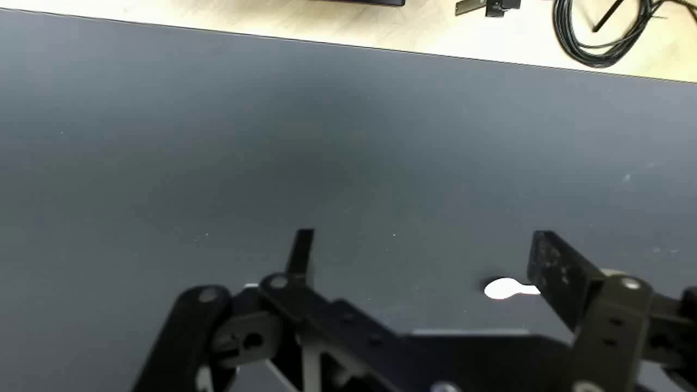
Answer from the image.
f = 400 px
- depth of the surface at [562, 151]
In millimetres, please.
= 489
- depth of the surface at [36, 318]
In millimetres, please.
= 487
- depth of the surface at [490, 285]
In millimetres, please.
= 532
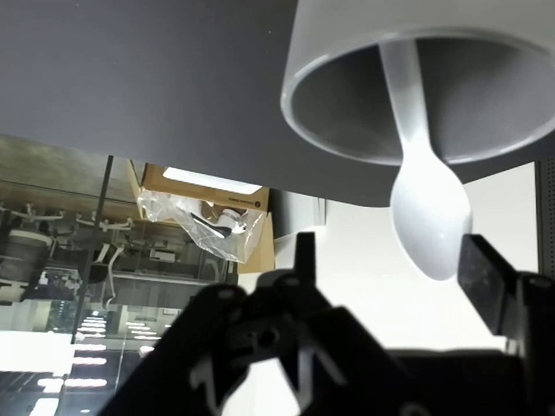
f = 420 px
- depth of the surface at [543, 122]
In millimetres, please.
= 127
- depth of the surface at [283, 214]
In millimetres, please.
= 2146
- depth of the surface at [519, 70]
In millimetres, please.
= 136
